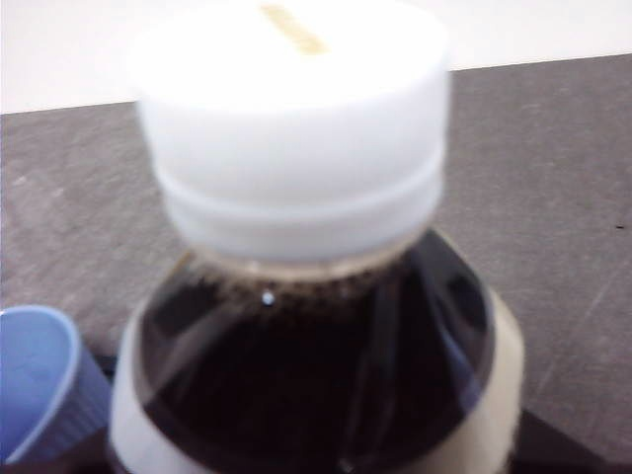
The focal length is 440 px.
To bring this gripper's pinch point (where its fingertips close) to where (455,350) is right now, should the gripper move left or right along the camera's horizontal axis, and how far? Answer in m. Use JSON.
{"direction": "right", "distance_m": 0.066}

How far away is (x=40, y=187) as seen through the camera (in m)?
0.490

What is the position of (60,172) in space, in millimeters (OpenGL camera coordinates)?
(-300, 72, -510)

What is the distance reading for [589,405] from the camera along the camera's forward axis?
213 mm

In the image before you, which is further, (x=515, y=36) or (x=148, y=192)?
(x=515, y=36)

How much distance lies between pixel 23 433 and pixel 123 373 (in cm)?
5.0

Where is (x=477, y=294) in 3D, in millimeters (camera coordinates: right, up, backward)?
(95, -37, -275)

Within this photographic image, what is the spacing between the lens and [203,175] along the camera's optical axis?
23.9cm

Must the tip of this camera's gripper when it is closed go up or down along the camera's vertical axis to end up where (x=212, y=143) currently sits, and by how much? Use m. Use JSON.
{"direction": "up", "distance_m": 0.078}

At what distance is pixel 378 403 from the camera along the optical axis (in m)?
0.115

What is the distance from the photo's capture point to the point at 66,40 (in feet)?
1.977

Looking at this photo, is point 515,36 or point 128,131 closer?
point 515,36

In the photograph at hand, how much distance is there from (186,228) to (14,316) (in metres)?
0.097

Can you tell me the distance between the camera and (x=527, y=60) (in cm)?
50.7

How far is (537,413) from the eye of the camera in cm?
21.5

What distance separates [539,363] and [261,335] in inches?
6.41

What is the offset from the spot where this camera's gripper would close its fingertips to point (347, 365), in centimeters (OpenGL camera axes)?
(0.6, -0.9, -0.8)

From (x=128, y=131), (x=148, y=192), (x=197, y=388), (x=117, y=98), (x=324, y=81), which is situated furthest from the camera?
(x=117, y=98)

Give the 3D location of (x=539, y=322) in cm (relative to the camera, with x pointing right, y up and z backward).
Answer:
(12.2, -4.9, -25.2)

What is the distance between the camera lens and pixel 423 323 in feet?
0.673

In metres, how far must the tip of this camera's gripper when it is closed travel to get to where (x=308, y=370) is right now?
0.012

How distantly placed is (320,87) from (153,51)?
0.387 metres

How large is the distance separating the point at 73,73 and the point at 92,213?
322 millimetres

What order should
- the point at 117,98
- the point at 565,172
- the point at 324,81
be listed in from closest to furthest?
the point at 324,81
the point at 565,172
the point at 117,98

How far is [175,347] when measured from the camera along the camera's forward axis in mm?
159

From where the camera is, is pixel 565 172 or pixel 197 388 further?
pixel 565 172

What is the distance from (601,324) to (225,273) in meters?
0.204
